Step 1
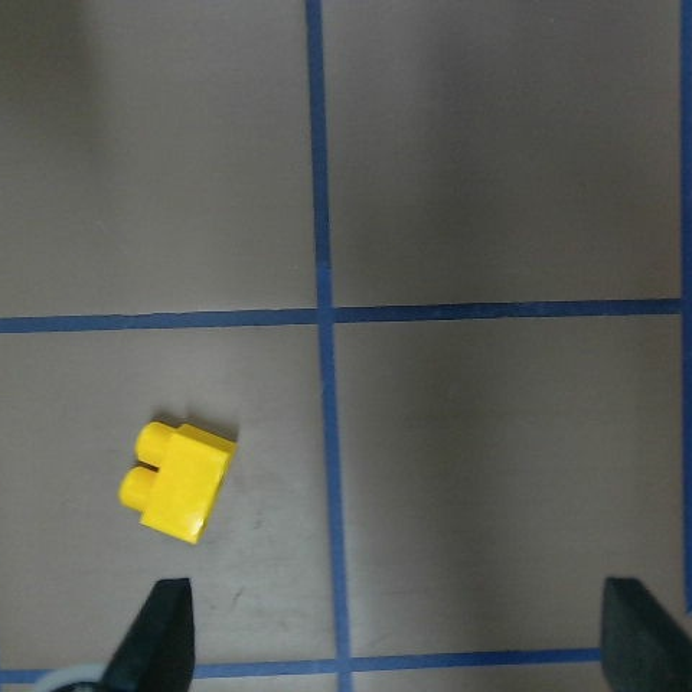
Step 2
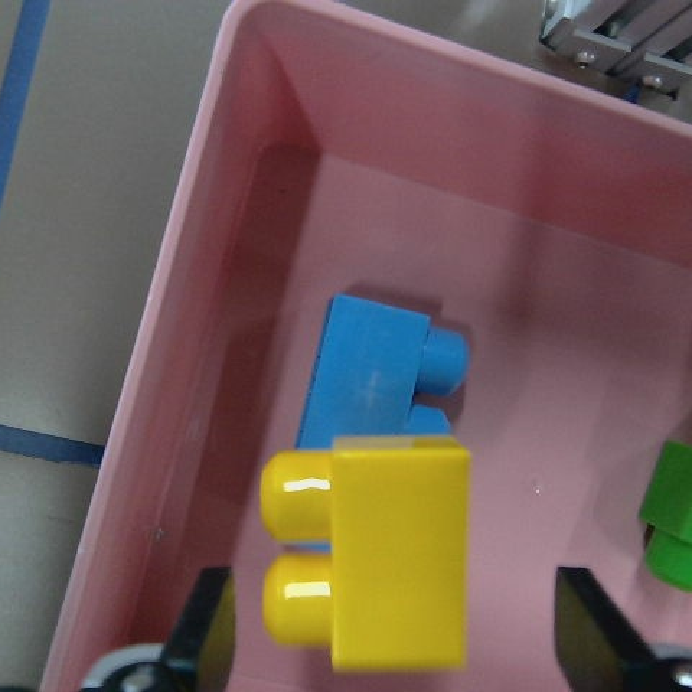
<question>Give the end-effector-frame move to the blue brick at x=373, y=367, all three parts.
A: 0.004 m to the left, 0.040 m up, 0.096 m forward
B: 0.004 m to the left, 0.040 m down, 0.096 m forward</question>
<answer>A</answer>
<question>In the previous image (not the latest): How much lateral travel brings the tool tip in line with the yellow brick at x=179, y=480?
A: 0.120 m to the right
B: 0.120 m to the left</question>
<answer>B</answer>
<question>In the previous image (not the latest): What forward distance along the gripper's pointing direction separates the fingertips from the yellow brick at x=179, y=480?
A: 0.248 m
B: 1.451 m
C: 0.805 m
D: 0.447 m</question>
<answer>A</answer>
